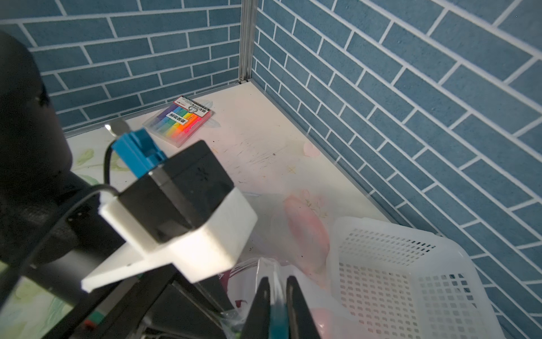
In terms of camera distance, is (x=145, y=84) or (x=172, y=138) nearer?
(x=172, y=138)

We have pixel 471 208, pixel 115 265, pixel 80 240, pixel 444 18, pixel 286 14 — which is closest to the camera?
pixel 115 265

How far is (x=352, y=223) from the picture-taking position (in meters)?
0.33

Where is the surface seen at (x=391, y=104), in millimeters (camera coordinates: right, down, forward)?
(240, -134, 389)

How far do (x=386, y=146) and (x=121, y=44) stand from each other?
24.65 inches

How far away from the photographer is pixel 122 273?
87 millimetres

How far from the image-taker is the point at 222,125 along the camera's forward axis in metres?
0.52

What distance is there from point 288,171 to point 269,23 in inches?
15.23

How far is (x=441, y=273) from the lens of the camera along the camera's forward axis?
35.9 centimetres

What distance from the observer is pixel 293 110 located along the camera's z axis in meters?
0.61

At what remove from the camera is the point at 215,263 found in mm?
74

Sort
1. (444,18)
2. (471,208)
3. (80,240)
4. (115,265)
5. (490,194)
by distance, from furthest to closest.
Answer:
(471,208)
(490,194)
(444,18)
(80,240)
(115,265)

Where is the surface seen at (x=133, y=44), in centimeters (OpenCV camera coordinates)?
(-31.7, -27.7, 43.2)

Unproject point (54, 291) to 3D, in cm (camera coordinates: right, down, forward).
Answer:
(-12.9, 6.4, 11.2)

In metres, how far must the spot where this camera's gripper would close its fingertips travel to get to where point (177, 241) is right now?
0.05

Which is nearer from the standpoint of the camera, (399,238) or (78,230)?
(78,230)

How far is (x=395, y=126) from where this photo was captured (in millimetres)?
402

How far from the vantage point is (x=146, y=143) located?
82 mm

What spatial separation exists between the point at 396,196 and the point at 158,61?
68.0cm

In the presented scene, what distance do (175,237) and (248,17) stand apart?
2.122ft

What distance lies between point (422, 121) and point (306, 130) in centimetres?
29.8

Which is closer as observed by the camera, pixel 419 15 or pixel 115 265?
pixel 115 265

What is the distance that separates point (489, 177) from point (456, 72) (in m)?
0.18

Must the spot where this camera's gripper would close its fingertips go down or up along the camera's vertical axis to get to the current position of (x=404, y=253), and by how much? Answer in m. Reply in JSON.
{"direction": "down", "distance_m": 0.094}

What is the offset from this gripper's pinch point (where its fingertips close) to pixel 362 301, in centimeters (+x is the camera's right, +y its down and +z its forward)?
(17.0, 17.6, 27.2)

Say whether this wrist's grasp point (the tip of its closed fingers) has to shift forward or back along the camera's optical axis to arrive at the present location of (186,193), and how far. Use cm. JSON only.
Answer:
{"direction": "back", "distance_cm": 2.6}

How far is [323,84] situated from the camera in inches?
19.12
